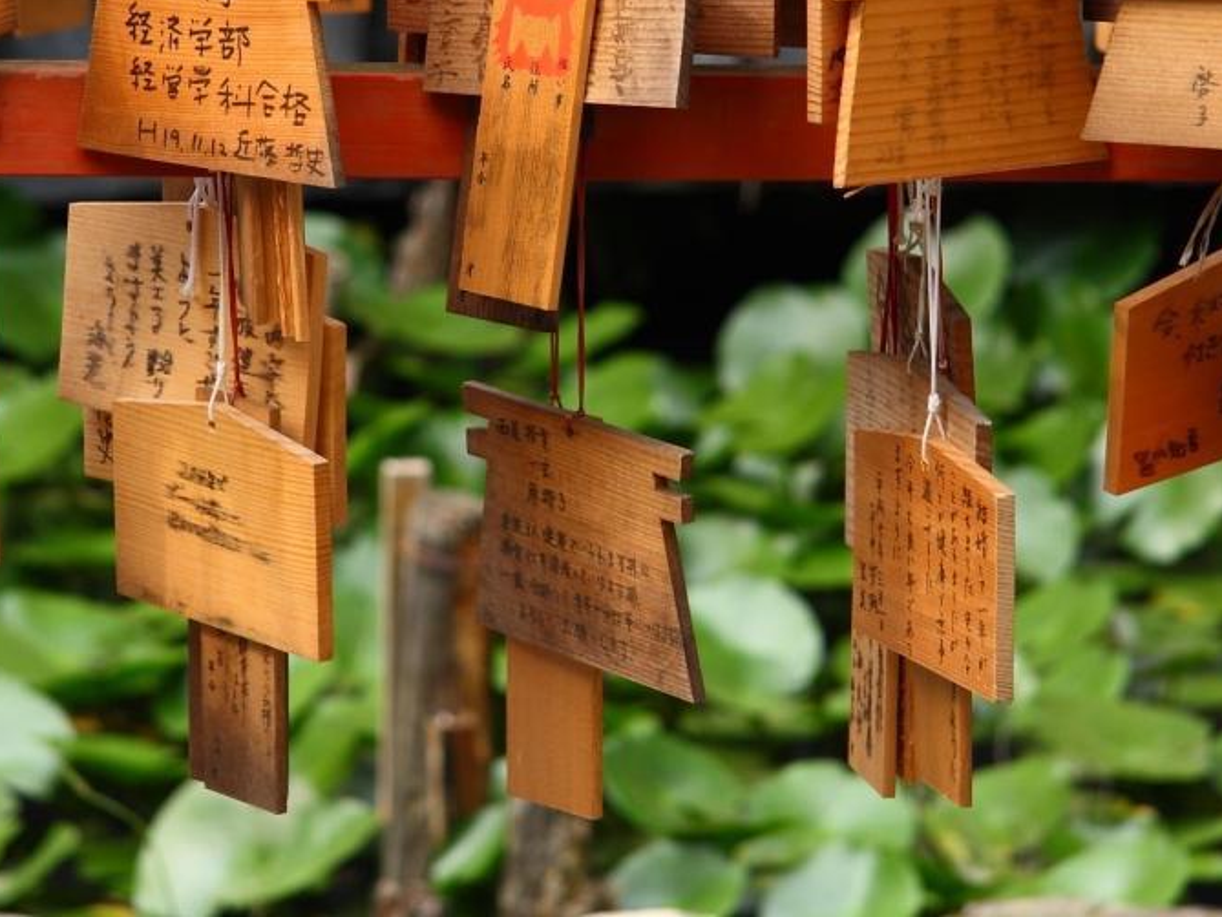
In this photo, of the green leaf located at (x=830, y=806) and the hanging wooden tablet located at (x=530, y=101), the more distant one is the green leaf.
The depth of the surface at (x=172, y=35) is one hundred sixteen centimetres.
The photo places the surface at (x=267, y=497) at a depth of one hundred seventeen centimetres.
Looking through the camera, the surface at (x=1177, y=97) is about one hundred fourteen centimetres away.
The distance of the green leaf located at (x=830, y=806) from the hanging wooden tablet located at (x=530, y=101) is about one hundred twenty centimetres.
The depth of the surface at (x=1135, y=629) is two hundred fifty-four centimetres.
